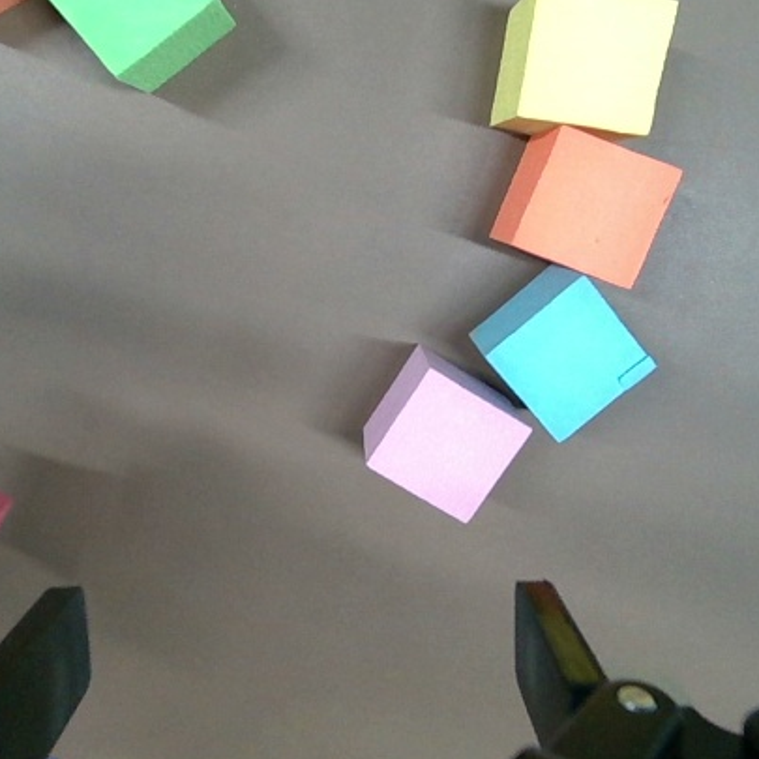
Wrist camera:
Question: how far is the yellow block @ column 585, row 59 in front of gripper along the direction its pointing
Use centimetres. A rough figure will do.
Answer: 18 centimetres

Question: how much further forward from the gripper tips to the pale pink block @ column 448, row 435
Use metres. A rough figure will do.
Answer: 0.19 metres

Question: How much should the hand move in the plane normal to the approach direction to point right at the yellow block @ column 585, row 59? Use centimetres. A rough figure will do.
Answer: 12 centimetres to the right, 16 centimetres up

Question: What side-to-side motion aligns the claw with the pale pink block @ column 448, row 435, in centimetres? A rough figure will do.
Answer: 6 centimetres to the right

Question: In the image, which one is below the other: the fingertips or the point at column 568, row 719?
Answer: the point at column 568, row 719

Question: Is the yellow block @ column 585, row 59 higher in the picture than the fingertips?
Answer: yes

